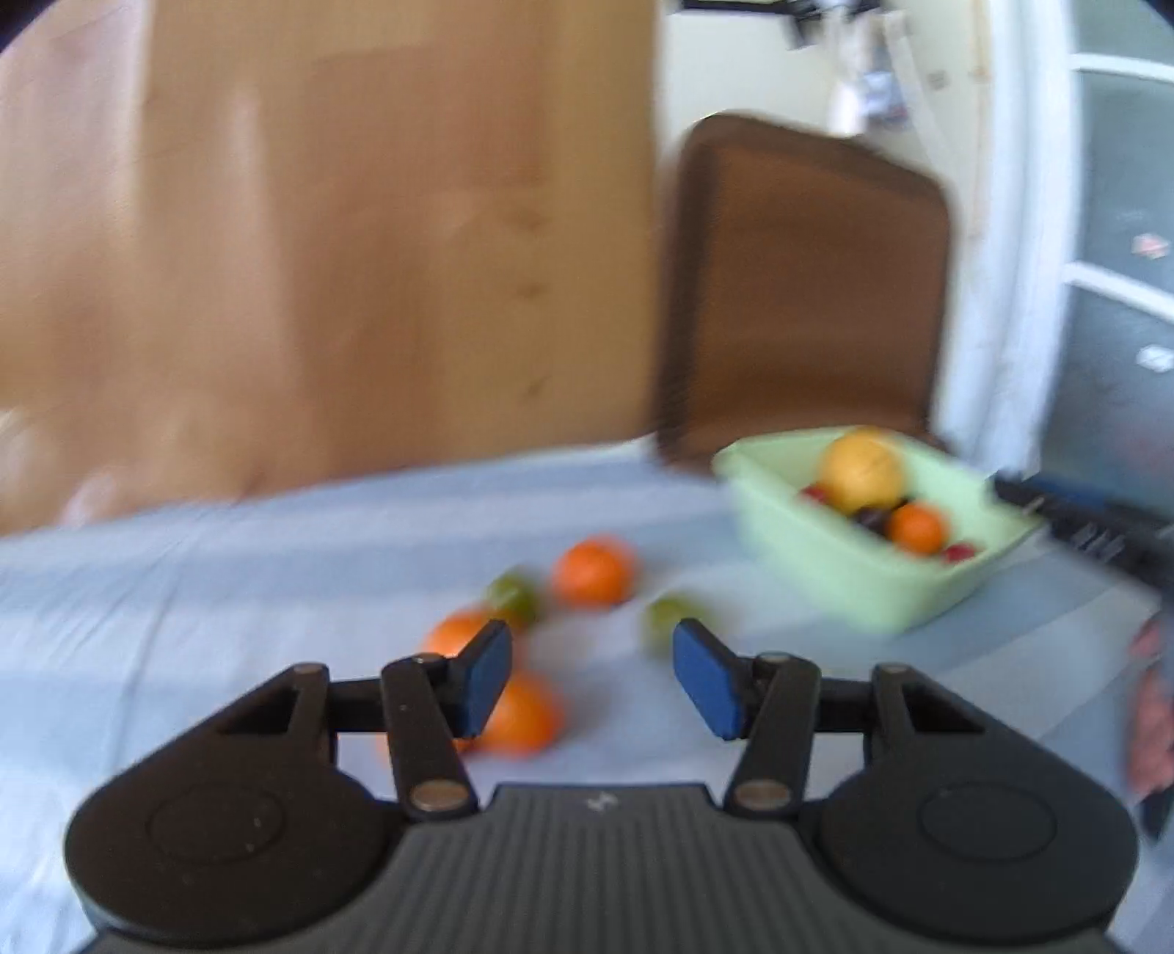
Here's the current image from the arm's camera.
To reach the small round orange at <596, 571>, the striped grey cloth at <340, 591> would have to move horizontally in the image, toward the right.
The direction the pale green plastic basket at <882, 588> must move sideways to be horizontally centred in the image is left.
